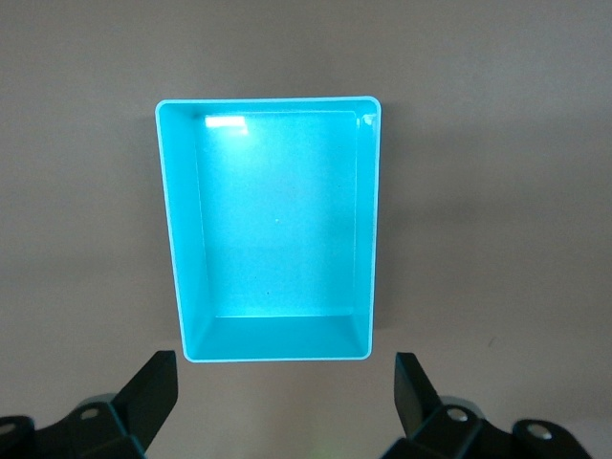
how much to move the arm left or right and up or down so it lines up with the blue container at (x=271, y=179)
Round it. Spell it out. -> left: four centimetres, up: eleven centimetres
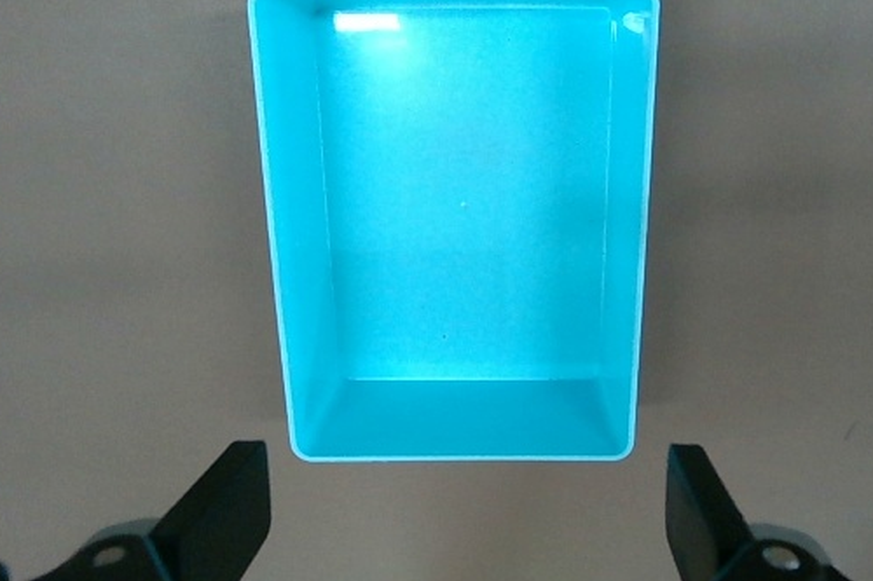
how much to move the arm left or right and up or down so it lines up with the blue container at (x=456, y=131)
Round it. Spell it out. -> left: three centimetres, up: ten centimetres
